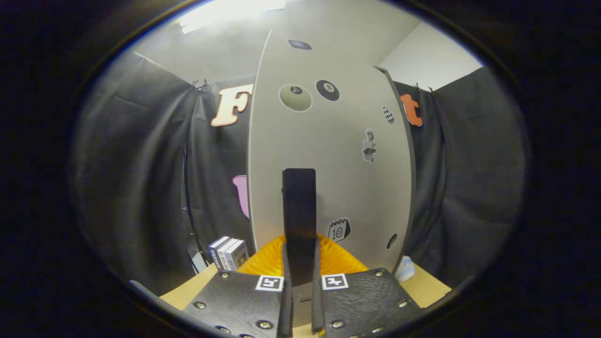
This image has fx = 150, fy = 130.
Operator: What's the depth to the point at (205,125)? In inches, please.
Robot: 28.4 inches
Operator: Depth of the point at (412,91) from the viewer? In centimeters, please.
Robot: 80.3 centimeters
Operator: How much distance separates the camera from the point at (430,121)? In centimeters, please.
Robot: 78.0 centimeters
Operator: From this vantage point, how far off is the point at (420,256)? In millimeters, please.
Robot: 789 millimeters
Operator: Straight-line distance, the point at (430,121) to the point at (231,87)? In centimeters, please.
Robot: 139.9 centimeters
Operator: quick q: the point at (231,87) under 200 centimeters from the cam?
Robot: Yes
